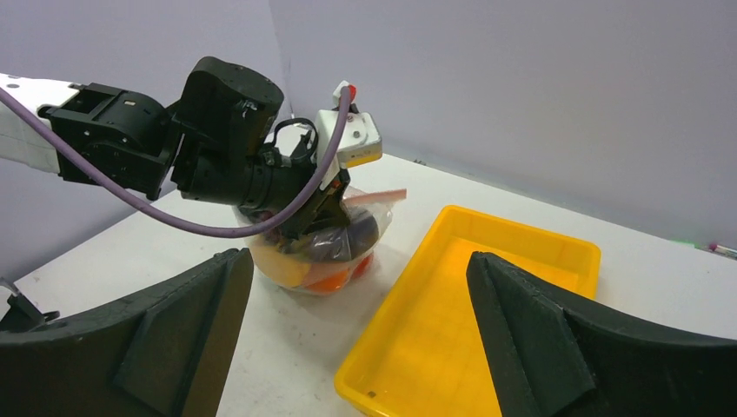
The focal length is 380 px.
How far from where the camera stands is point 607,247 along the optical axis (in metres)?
0.64

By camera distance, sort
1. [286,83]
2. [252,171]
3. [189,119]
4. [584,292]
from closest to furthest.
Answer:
[189,119], [252,171], [584,292], [286,83]

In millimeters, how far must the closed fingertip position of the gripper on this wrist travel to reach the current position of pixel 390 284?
476

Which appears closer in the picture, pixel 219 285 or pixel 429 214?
pixel 219 285

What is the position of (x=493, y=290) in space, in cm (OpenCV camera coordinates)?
(4.0, 2.6, 11.8)

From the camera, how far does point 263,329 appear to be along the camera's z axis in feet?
1.83

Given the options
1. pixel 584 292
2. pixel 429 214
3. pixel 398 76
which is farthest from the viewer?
pixel 398 76

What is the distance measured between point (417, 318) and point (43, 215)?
703 mm

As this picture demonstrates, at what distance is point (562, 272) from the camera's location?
0.60 metres

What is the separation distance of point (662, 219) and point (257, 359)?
0.72 m

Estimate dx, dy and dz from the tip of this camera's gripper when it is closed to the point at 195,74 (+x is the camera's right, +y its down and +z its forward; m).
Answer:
(-0.120, -0.114, 0.120)

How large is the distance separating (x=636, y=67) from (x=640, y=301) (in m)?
0.35

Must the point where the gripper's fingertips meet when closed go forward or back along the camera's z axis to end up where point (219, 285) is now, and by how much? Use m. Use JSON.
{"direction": "back", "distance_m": 0.035}

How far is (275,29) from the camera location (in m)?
0.97

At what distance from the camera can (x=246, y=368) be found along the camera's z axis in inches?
20.17

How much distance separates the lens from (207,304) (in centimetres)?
10.6

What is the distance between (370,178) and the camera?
848 mm

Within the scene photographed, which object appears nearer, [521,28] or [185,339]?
[185,339]

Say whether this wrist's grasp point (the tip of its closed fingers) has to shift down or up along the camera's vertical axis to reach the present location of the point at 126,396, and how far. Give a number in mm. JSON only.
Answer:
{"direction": "down", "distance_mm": 17}

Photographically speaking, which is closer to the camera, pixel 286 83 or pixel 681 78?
pixel 681 78

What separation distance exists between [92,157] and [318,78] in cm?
77.1

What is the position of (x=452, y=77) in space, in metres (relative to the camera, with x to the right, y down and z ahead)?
(0.175, -0.263, 0.759)

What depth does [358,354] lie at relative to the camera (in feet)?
1.49

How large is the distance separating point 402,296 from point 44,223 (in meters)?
0.68

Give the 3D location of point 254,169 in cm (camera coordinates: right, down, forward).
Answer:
(-9.7, -3.3, 32.9)

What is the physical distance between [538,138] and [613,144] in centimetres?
12.4

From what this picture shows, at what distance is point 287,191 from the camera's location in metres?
0.35
